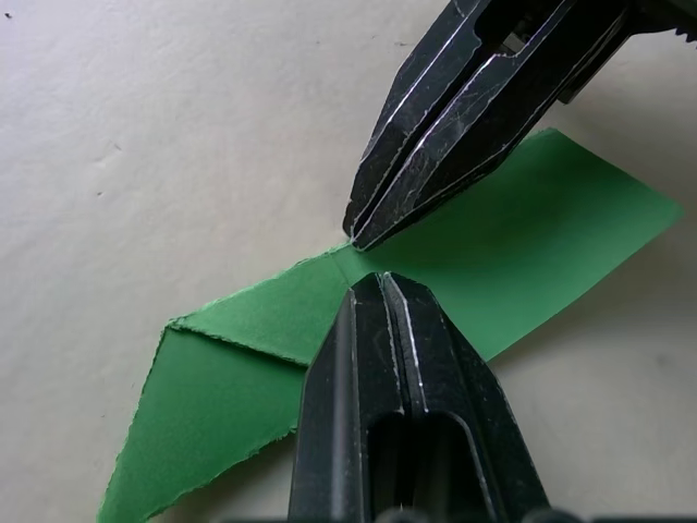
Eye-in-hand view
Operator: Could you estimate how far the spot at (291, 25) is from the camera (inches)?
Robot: 5.9 in
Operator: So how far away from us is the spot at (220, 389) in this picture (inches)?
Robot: 3.4 in
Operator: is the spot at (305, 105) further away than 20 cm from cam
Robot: no
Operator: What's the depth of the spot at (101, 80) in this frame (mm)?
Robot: 135 mm
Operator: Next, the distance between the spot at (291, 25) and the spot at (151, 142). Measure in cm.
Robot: 6.5 cm
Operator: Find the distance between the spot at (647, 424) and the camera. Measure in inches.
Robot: 3.9 in
